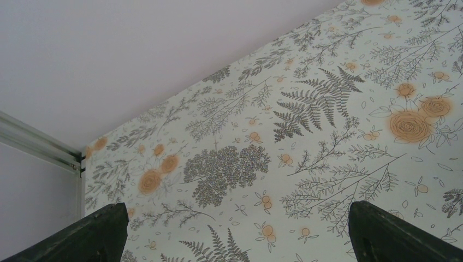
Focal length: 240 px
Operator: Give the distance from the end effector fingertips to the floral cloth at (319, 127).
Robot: Roughly 0.257 m.
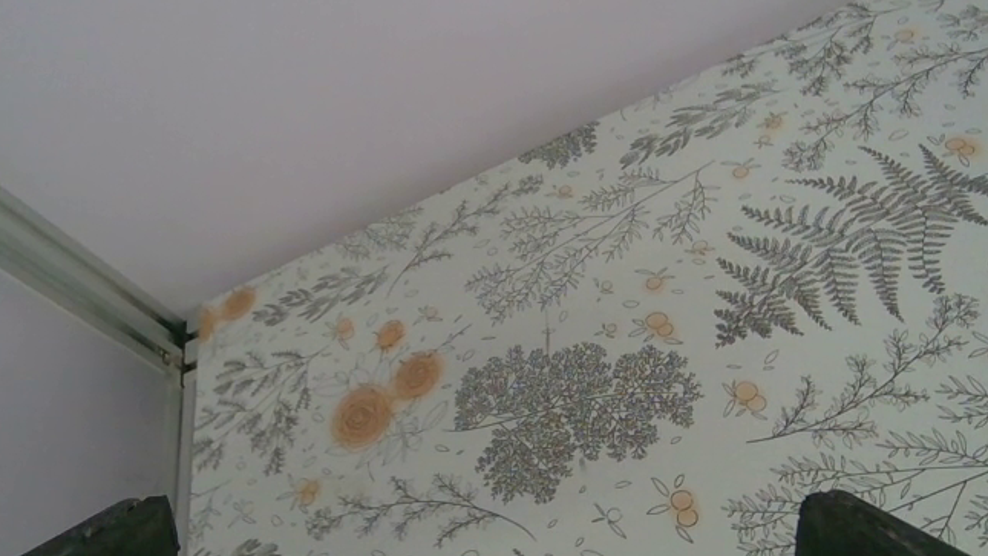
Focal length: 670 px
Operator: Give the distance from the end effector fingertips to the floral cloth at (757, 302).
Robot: Roughly 0.284 m.
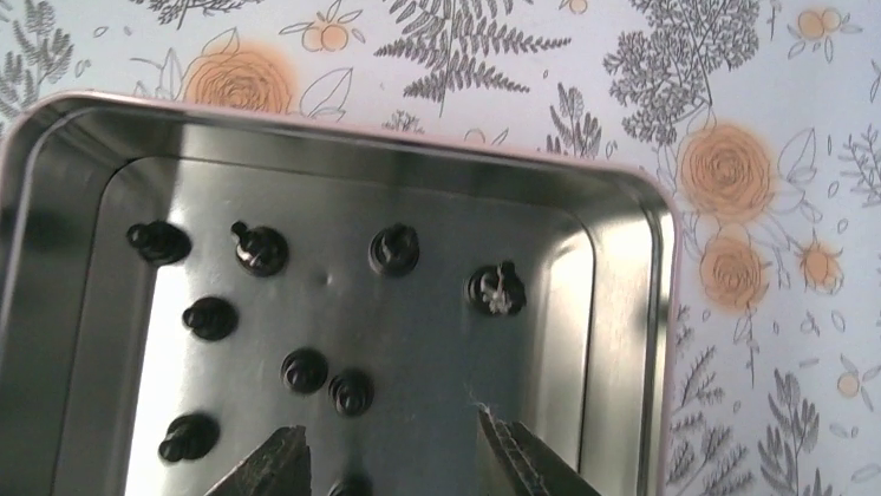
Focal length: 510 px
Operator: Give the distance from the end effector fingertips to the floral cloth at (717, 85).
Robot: Roughly 0.205 m.
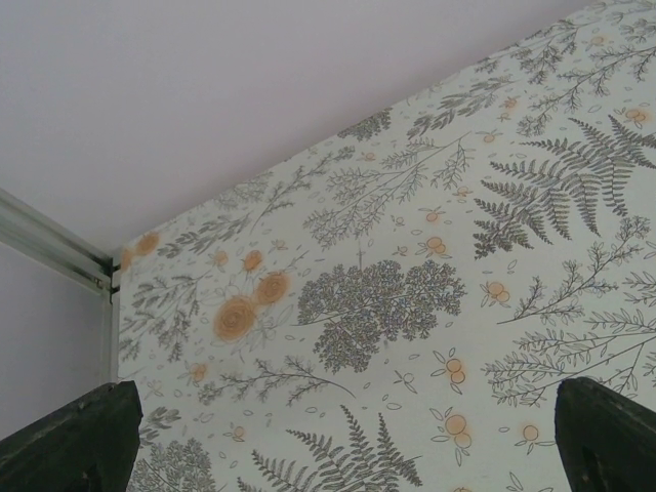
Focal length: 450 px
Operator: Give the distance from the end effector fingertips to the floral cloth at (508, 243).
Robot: Roughly 0.259 m.
